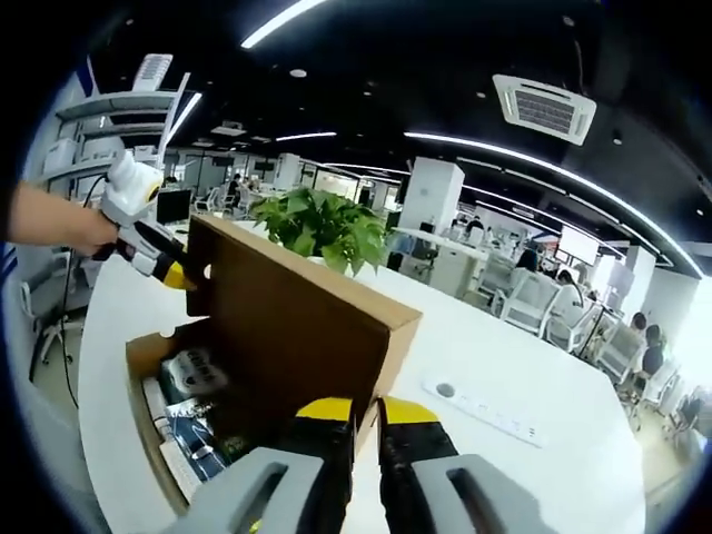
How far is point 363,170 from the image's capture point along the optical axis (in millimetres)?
5778

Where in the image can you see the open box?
[167,384]

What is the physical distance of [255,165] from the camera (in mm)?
5545

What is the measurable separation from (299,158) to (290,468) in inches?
278.36

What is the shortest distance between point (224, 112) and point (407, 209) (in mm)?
4994

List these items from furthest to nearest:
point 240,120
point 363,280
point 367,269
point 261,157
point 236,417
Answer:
point 261,157, point 240,120, point 367,269, point 363,280, point 236,417

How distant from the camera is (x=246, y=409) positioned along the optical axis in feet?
0.700

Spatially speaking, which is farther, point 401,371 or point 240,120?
point 240,120

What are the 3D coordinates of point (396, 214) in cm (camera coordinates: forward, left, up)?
(574.3, -75.6, 183.8)

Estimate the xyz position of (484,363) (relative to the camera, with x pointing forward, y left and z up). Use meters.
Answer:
(0.532, -0.304, -0.198)

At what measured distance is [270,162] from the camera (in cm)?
573.7

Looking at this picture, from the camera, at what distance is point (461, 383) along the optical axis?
442 mm

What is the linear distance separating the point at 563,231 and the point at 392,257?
9.408 feet

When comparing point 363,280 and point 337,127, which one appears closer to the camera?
point 363,280

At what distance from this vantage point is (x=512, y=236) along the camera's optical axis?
5373 millimetres

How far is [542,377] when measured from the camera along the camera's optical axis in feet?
1.629

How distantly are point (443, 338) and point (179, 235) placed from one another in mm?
1282

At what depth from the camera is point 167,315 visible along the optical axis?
1.269 ft
